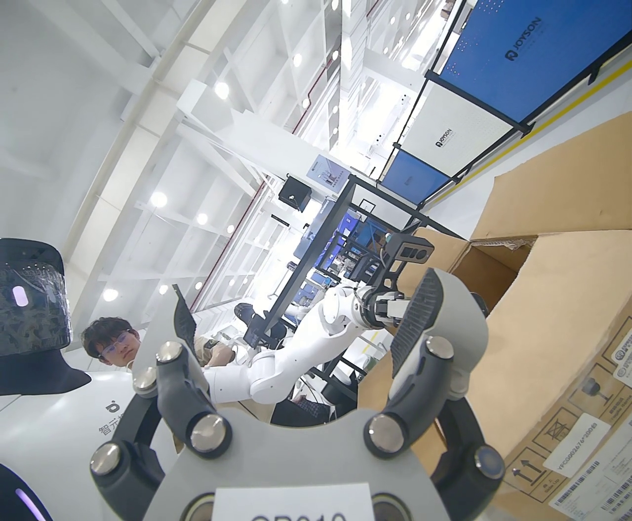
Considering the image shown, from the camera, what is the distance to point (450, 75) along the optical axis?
81.26 inches

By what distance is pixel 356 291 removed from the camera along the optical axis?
442 mm

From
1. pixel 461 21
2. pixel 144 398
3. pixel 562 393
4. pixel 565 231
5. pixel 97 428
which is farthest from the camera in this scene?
pixel 461 21

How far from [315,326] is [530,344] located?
36.4 centimetres

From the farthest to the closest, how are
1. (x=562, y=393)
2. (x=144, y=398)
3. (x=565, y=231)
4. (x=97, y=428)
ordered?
(x=97, y=428) > (x=565, y=231) > (x=562, y=393) > (x=144, y=398)

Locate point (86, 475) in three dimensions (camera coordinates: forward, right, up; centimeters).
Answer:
(28.6, -28.3, -27.2)

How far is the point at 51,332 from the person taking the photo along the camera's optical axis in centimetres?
39.4

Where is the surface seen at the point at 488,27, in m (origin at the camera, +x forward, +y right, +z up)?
(1.542, 1.360, 1.762)

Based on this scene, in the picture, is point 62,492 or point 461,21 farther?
point 461,21

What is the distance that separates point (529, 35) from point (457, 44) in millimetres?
527

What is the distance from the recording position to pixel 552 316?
0.185 metres

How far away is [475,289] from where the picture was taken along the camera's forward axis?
16.28 inches

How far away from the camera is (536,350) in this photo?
0.184 m

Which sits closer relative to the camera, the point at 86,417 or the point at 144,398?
the point at 144,398

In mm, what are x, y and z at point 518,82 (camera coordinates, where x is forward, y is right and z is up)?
(1754, 1750, 1504)

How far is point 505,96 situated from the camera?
6.318 ft

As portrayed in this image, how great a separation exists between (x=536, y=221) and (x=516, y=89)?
8.534 ft

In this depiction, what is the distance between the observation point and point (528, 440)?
0.567ft

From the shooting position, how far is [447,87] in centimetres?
215.9

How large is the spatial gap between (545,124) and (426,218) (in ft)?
6.839

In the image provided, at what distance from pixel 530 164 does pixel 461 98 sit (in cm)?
270.2

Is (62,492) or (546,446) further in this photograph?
(62,492)

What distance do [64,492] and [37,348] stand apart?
23.0 cm
